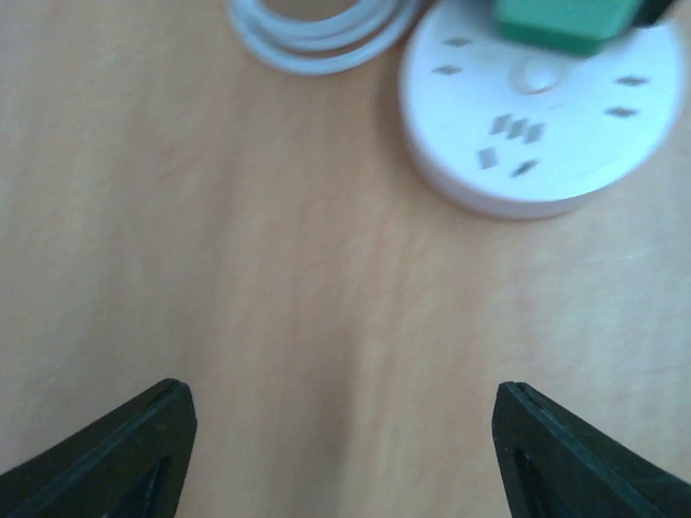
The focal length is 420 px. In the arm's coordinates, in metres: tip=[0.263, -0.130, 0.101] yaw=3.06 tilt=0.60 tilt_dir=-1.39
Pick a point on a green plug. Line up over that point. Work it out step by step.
Green plug: at (569, 26)
Where the gripper would land: (383, 358)
Error right in the picture ≈ 0.068 m
Error up in the picture ≈ 0.117 m
Picture right, in the arm's axes = (cos(yaw), sin(yaw)) = (cos(3.06), sin(3.06)) = (-0.997, 0.082)
Picture up, in the arm's axes = (-sin(yaw), cos(yaw)) = (-0.082, -0.997)
Move = error right × picture right + error up × picture up = 0.068 × (-0.997, 0.082) + 0.117 × (-0.082, -0.997) = (-0.077, -0.111) m
Goal = tip + move = (0.263, -0.130) + (-0.077, -0.111) = (0.186, -0.241) m
Length of the move = √((-0.077)² + (-0.111)²) = 0.135 m
Lined up already (within 0.02 m)? 0.135 ≥ 0.02, so no
